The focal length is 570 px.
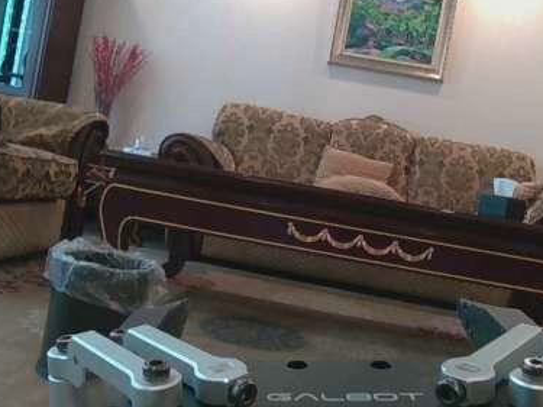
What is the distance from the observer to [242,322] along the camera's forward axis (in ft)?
6.66

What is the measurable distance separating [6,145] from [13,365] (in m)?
0.97

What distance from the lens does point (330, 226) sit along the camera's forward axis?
1782 millimetres

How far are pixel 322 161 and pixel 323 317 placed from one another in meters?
1.45

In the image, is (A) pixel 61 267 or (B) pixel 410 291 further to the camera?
(B) pixel 410 291

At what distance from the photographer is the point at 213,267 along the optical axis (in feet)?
9.89

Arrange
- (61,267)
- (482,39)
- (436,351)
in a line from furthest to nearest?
(482,39) → (436,351) → (61,267)

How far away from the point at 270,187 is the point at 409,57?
2473mm

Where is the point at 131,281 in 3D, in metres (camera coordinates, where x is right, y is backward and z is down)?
(-0.308, -1.274, 0.171)

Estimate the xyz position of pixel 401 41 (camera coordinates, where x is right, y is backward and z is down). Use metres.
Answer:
(0.899, -3.843, -1.121)

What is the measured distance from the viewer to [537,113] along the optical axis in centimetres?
374.4

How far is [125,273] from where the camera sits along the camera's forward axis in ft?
4.15

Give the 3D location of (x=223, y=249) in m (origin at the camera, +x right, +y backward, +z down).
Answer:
(-0.246, -2.981, 0.238)

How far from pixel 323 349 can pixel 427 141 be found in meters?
2.12

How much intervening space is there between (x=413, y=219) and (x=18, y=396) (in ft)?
3.79

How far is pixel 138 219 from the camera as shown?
1.85 m

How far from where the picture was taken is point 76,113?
2531mm

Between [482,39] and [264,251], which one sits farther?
[482,39]

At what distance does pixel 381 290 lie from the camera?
9.691 feet

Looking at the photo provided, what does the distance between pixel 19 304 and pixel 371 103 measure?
2.74m

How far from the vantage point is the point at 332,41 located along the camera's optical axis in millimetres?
3901

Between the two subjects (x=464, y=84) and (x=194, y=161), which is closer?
(x=194, y=161)

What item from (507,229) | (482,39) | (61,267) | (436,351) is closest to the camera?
(61,267)
